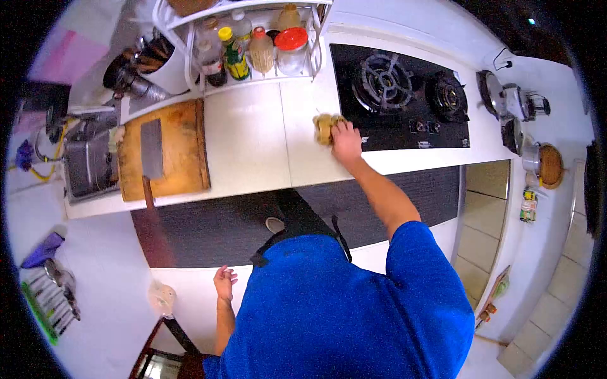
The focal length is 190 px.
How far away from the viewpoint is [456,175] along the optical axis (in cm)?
164.8

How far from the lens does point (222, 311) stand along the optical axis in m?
0.464

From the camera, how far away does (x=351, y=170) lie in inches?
20.98

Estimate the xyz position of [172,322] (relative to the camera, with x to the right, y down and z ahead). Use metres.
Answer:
(-1.396, 1.438, 1.358)

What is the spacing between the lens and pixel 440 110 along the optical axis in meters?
0.653

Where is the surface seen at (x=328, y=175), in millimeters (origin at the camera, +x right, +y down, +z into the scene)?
(90, -46, 656)

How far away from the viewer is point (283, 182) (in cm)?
63.9

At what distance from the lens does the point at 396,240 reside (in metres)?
0.302

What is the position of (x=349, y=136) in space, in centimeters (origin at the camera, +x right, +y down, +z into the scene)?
(14.1, -16.0, 56.3)

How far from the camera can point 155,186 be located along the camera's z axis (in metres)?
0.546

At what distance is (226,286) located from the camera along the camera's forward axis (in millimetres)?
558

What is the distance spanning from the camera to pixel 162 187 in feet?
1.813
